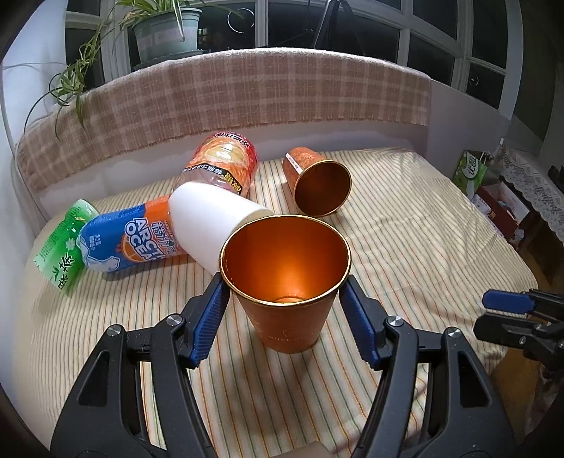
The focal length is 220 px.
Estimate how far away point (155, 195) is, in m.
0.296
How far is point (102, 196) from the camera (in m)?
0.319
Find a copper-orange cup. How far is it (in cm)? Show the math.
Position in the image: (320, 183)
Opposite edges: (300, 210), (324, 157)
Size in the image = sqrt((324 - 300)^2 + (210 - 157)^2) = 58 px
Real size: about 6.7 cm
Distance from the camera = focal length * real size / size in the image = 220 * 6.7 / 58 = 25.4 cm
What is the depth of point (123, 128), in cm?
25.7
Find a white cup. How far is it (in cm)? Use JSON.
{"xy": [206, 214], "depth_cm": 16.2}
